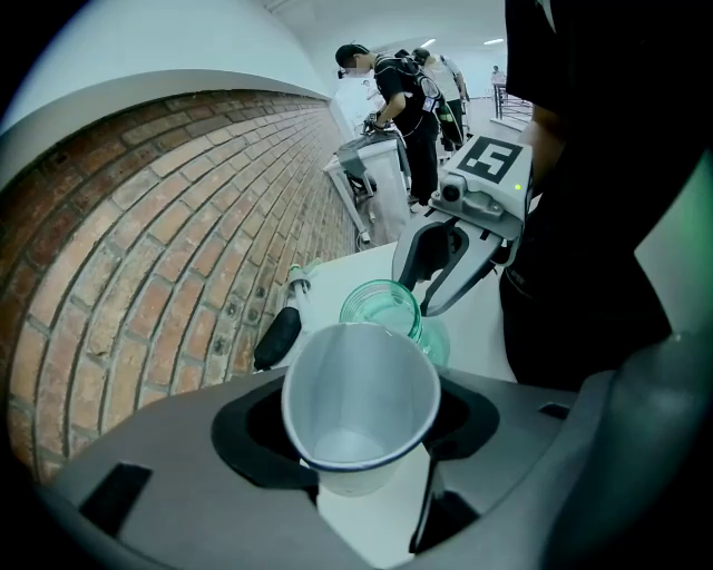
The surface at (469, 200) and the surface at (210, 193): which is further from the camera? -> surface at (210, 193)
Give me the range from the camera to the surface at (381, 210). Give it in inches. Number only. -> 73.4
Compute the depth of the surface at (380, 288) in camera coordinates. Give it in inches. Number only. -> 5.6
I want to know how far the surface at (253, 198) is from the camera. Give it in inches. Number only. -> 19.7
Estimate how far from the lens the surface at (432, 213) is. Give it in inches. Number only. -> 6.9
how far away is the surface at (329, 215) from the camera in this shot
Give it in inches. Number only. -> 44.6
